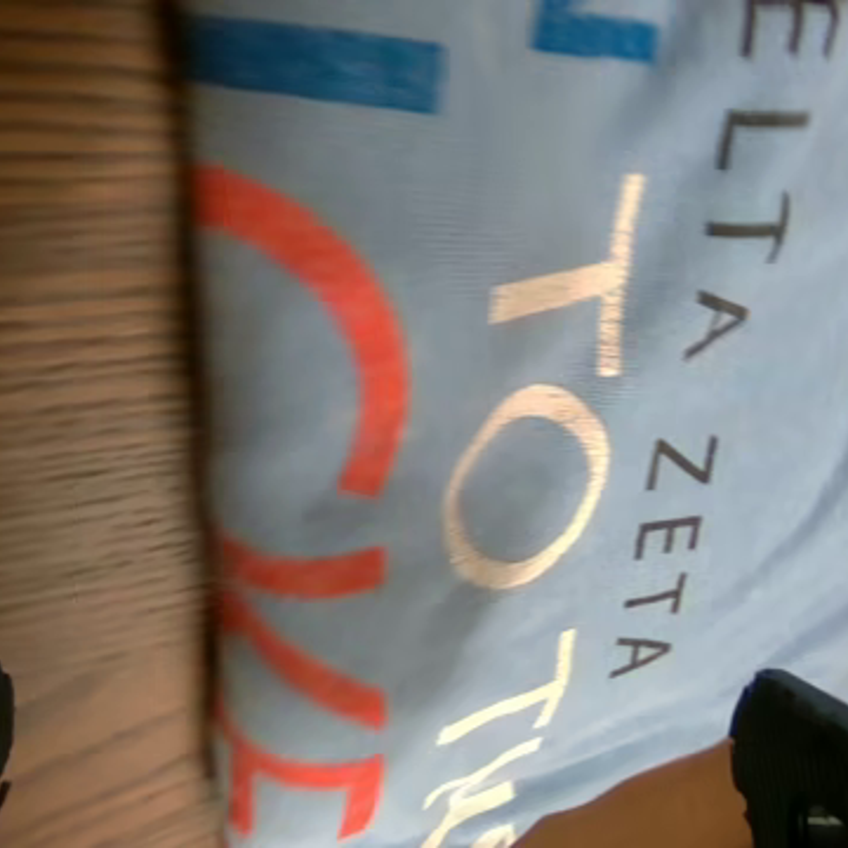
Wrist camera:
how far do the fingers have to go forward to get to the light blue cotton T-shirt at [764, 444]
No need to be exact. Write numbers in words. Eight centimetres.
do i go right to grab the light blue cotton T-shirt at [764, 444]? Yes.
